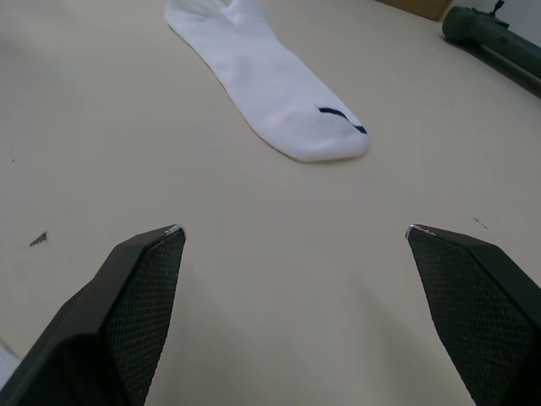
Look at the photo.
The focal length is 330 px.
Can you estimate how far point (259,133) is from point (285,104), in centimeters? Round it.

4 cm.

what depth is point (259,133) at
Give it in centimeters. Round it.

21 cm.

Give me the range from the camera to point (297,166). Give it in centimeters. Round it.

20 cm.

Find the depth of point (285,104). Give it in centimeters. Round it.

24 cm.

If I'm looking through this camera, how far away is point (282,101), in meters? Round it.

0.24 m.

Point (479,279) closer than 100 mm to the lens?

Yes.

